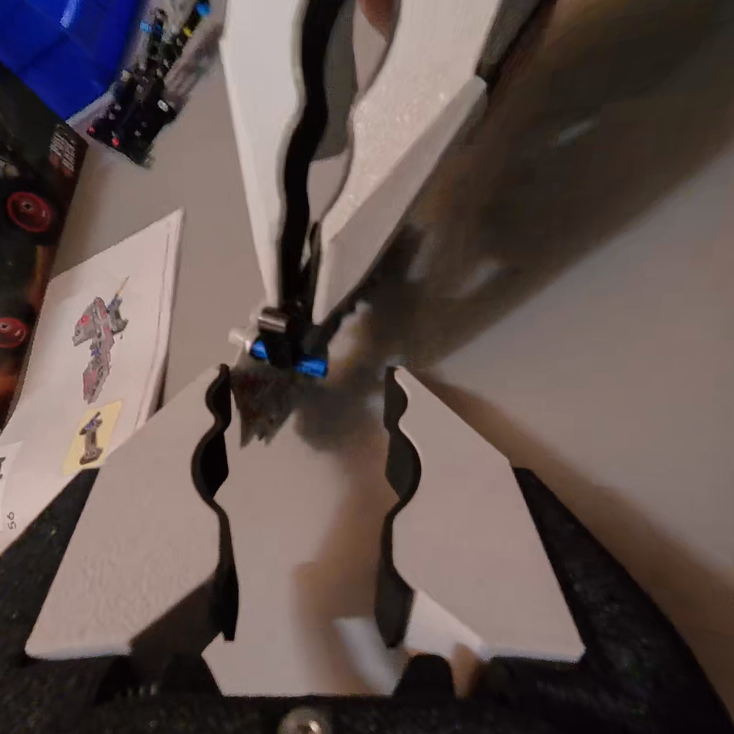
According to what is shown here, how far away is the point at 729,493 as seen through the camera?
12.6cm

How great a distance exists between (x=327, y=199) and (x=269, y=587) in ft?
0.59

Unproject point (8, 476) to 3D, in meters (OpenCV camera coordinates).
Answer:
(-0.199, 0.061, 0.226)

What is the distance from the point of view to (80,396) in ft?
0.80

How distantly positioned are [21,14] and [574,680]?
518 mm

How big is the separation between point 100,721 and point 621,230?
18.7 centimetres

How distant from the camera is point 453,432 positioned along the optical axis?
10.7 cm

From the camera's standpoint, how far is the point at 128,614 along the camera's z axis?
0.06 meters

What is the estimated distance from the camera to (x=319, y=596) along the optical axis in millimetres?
149

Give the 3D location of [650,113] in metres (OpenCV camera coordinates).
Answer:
(0.095, -0.085, 0.186)

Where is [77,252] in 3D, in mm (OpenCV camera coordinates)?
(-215, -82, 325)

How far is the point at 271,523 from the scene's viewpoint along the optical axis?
0.554ft

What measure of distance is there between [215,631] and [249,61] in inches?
4.86

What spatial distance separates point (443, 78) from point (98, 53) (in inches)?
17.50

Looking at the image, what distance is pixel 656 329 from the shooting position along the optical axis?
0.15 meters

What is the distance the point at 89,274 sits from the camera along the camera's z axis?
30.2 centimetres

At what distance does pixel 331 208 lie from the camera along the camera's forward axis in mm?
115

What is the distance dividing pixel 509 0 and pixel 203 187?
23.1cm
